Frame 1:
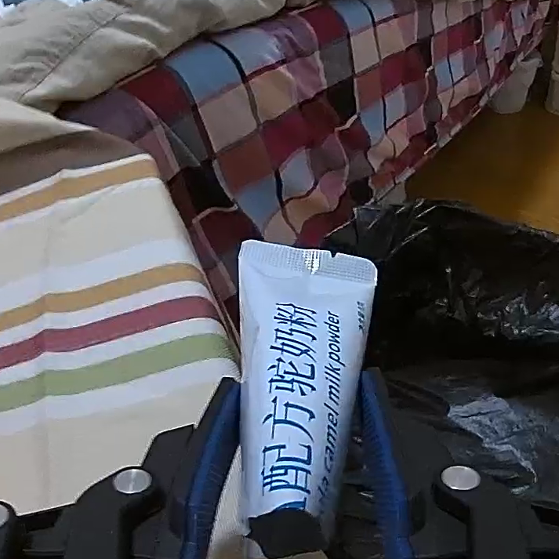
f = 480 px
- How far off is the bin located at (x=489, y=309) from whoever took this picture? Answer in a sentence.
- The distance from the camera to the bin located at (x=489, y=309) comes out to 30.4 centimeters.
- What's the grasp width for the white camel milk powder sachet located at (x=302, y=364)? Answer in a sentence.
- The real width of the white camel milk powder sachet located at (x=302, y=364) is roughly 2.4 centimeters.
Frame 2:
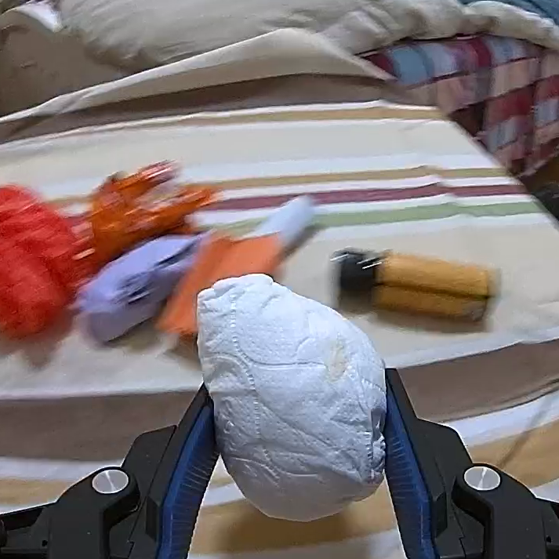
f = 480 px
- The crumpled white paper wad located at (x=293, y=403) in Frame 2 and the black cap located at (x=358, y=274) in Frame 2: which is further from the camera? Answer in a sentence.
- For the crumpled white paper wad located at (x=293, y=403) in Frame 2 versus the black cap located at (x=358, y=274) in Frame 2, the deeper object is the black cap.
